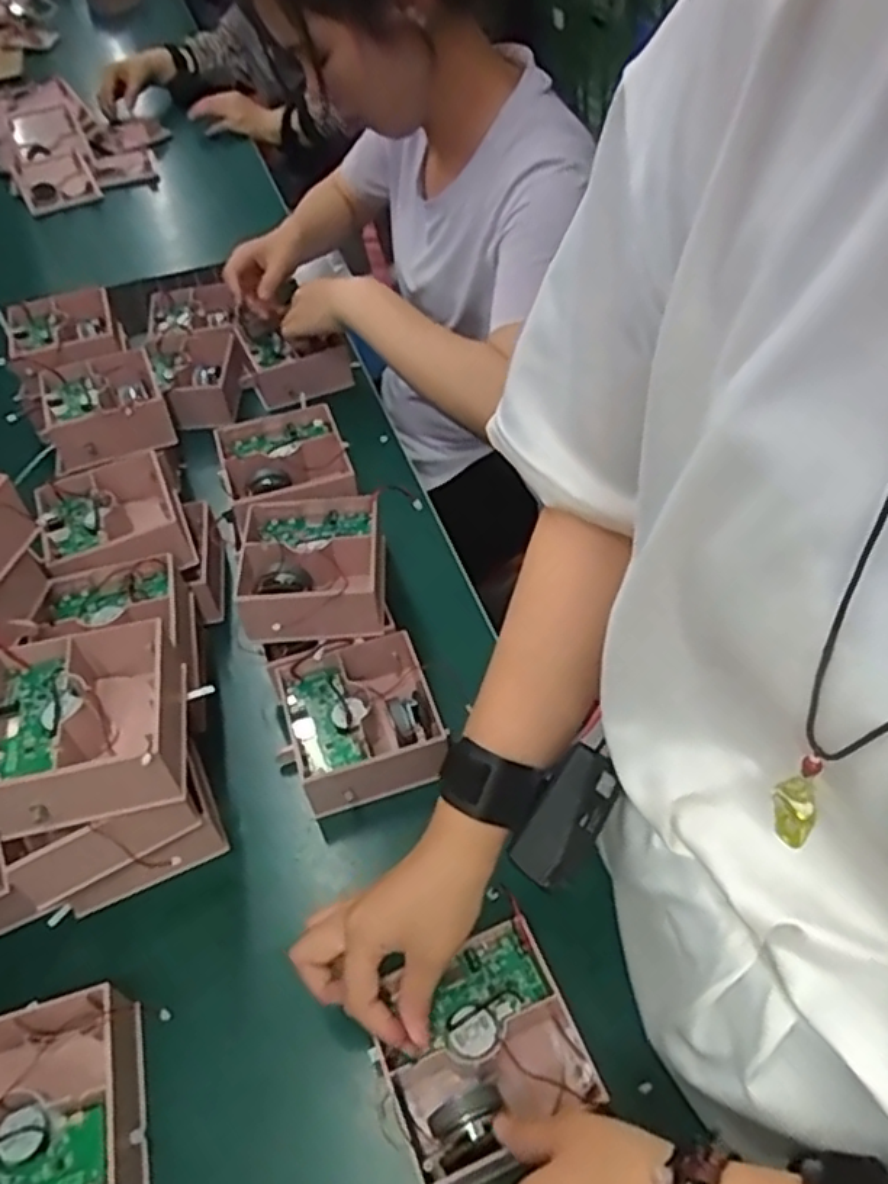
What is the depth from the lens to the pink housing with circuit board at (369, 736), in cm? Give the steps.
Edge pixels: (332, 644), (384, 799)
Actual size across the view ≈ 11.6 cm
Size in the image = √((384 − 332)² + (799 − 644)²) = 163 px
Focal length ≈ 820 px
Distance = focal length × actual size ÷ size in the image = 820 × 11.6 ÷ 163 = 58.4 cm
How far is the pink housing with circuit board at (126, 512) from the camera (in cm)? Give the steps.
Edge pixels: (36, 512), (183, 512)
Actual size across the view ≈ 11.9 cm
Size in the image = 183 − 36 = 147 px
Distance = focal length × actual size ÷ size in the image = 820 × 11.9 ÷ 147 = 66.4 cm
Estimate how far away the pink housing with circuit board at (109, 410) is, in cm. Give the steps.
Edge pixels: (43, 433), (167, 403)
Actual size across the view ≈ 12.0 cm
Size in the image = √((167 − 43)² + (433 − 403)²) = 128 px
Distance = focal length × actual size ÷ size in the image = 820 × 12.0 ÷ 128 = 76.9 cm
